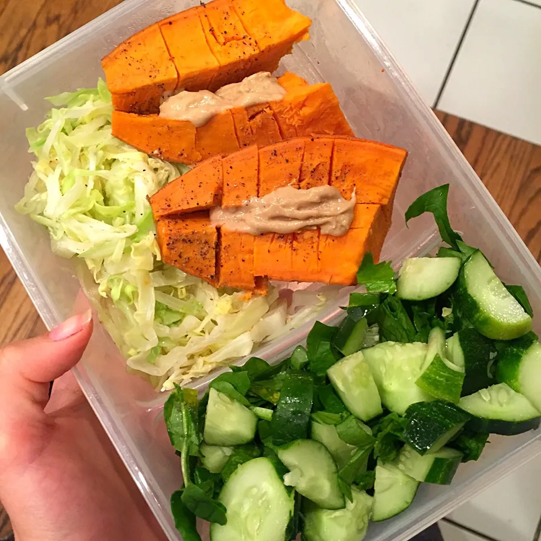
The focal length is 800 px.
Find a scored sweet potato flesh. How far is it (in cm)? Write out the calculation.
Location: (276, 247)
Endpoints: (159, 235), (396, 186)
Size in pixels = sqrt((396 - 159)**2 + (235 - 186)**2) = 242 px
Actual size ~ 10.1 cm
Distance = focal length * actual size / size in pixels = 800 * 10.1 / 242 = 33.4 cm
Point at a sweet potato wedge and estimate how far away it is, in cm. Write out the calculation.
Location: (220, 129)
Endpoints: (115, 136), (340, 112)
Size in pixels = sqrt((340 - 115)**2 + (136 - 112)**2) = 226 px
Actual size ~ 9.8 cm
Distance = focal length * actual size / size in pixels = 800 * 9.8 / 226 = 34.7 cm
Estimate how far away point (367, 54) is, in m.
0.360
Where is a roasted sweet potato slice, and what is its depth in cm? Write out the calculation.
Location: (140, 71)
Endpoints: (131, 111), (153, 24)
Size in pixels = sqrt((153 - 131)**2 + (111 - 24)**2) = 90 px
Actual size ~ 3.8 cm
Distance = focal length * actual size / size in pixels = 800 * 3.8 / 90 = 33.8 cm
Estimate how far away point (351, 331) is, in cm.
31.5
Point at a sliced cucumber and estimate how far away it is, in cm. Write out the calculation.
Location: (490, 302)
Endpoints: (464, 264), (515, 337)
Size in pixels = sqrt((515 - 464)**2 + (337 - 264)**2) = 89 px
Actual size ~ 3.5 cm
Distance = focal length * actual size / size in pixels = 800 * 3.5 / 89 = 31.5 cm
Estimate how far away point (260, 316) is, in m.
0.358
